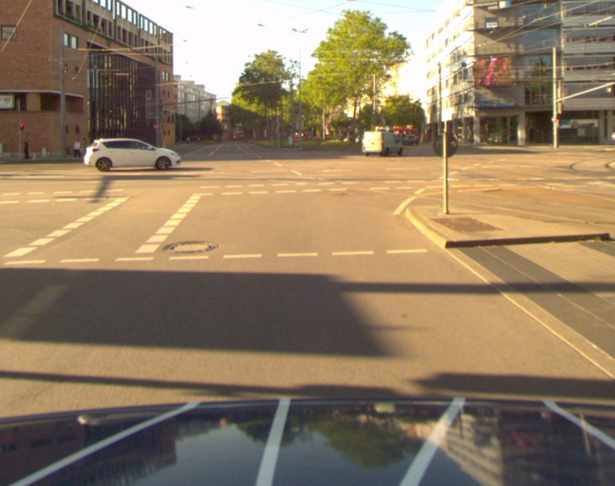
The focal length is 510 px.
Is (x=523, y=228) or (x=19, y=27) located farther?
(x=19, y=27)

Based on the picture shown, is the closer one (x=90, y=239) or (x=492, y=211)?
(x=90, y=239)

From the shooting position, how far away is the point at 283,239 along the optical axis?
8.33 m

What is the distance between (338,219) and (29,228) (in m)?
5.91

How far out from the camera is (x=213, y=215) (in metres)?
10.7

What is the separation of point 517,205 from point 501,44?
59082mm

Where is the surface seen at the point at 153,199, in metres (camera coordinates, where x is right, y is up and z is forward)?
(-4.03, 1.16, 13.34)

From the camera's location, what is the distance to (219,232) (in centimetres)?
894

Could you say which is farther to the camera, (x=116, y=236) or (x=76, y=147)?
(x=76, y=147)

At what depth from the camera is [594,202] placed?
11814 millimetres

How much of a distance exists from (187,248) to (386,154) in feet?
97.4

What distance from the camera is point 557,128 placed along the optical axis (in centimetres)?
5926

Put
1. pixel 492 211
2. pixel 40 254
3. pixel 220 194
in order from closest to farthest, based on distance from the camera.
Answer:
1. pixel 40 254
2. pixel 492 211
3. pixel 220 194

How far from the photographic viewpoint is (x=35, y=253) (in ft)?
25.5

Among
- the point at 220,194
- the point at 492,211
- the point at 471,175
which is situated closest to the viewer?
the point at 492,211

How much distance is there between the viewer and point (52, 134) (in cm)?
4955

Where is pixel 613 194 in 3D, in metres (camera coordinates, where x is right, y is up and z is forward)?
(7.66, 1.27, 13.24)

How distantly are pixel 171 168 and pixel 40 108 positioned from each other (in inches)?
1314

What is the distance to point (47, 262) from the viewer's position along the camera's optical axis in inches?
285

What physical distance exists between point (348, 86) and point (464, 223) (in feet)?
233

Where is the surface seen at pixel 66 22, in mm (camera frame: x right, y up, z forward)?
(-25315, 22858, 49749)

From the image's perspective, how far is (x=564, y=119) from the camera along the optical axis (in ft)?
207

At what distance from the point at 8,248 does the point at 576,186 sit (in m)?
14.9
